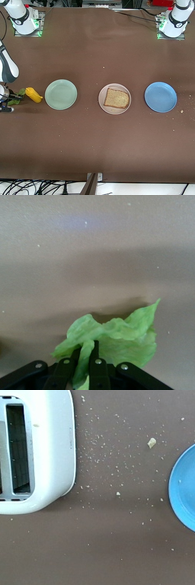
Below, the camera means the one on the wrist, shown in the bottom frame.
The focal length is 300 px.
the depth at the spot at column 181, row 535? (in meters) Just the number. 0.595
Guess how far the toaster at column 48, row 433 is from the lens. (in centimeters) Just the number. 44.5
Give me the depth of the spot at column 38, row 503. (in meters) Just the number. 0.459
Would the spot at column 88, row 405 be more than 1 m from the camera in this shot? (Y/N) N
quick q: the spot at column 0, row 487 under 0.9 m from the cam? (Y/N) Y
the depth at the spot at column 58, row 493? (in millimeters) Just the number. 518
